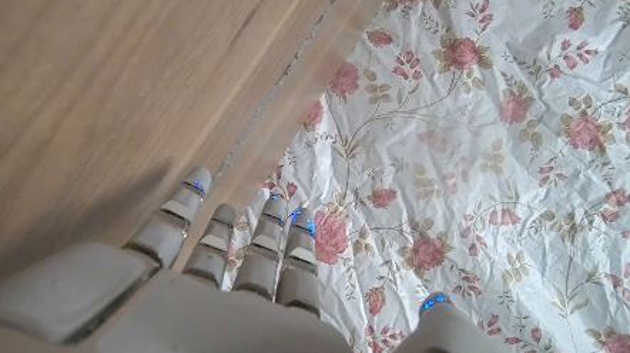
Can you tell how far the surface at (535, 50) is from the camera in m?
0.631 m
The surface at (173, 91) vs the surface at (408, 197): is the first one nearer the camera?
yep
farther from camera: the surface at (281, 9) or the surface at (405, 185)?
the surface at (405, 185)
Based on this photo, what's the distance between the surface at (281, 9) and the surface at (325, 185) in m?
0.369 m
